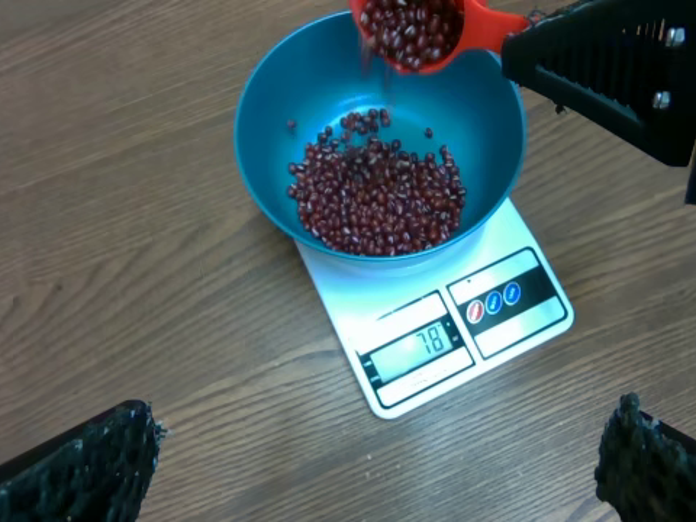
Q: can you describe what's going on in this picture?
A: a red scoop full of small dark red beans is being held over a blue bowl that already has a pile of them in it. the bowl sits on a digital kitchen scale on a wood-grain surface, and black gripper parts show at the edges of the view.
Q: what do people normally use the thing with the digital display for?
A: it's normally used for weighing things like food ingredients.
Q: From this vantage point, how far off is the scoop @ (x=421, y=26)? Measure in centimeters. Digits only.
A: 20.5
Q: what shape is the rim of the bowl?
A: round, like a circle
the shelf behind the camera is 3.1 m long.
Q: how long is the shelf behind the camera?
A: 3.1 m
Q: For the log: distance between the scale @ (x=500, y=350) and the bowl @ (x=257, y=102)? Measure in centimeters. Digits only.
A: 22.2
